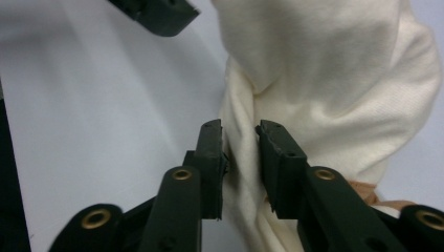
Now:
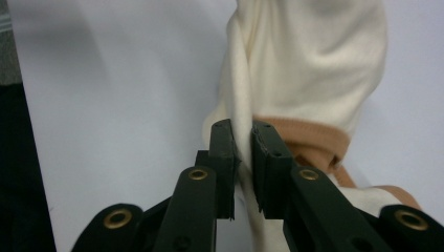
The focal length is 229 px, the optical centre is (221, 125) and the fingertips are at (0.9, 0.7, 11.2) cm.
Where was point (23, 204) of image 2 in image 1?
[10, 227]
